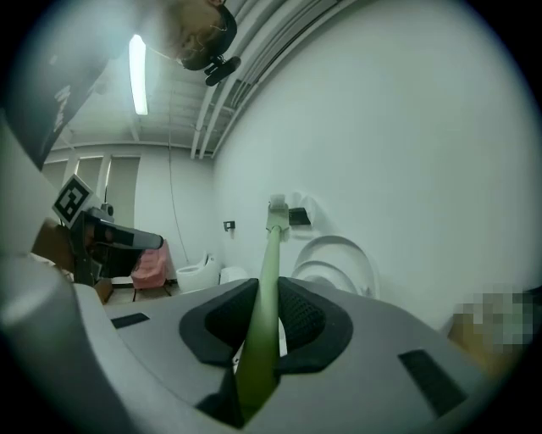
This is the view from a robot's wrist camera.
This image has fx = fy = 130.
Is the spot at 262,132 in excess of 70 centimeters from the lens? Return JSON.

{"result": true}

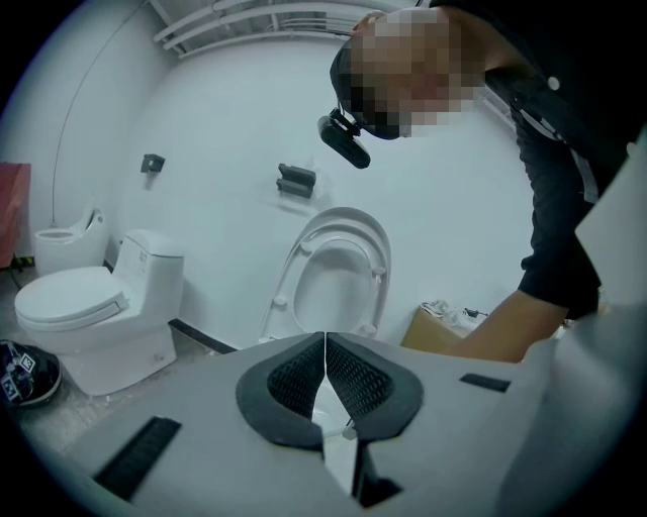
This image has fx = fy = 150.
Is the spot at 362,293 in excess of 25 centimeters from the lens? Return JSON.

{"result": true}

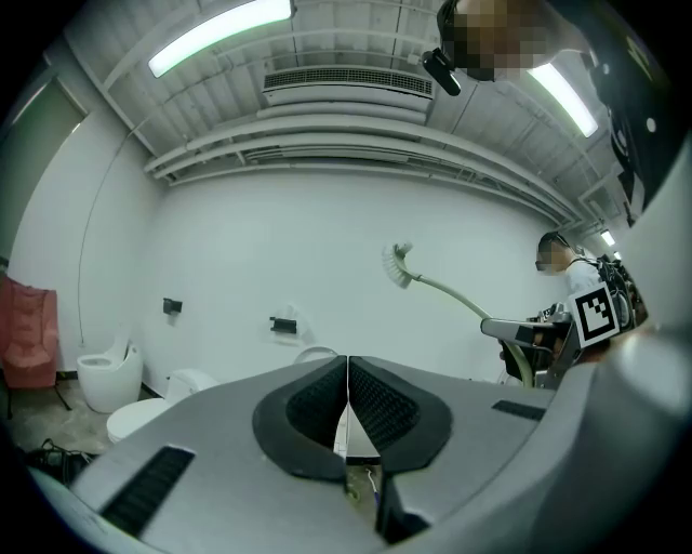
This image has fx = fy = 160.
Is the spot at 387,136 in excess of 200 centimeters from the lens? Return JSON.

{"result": false}

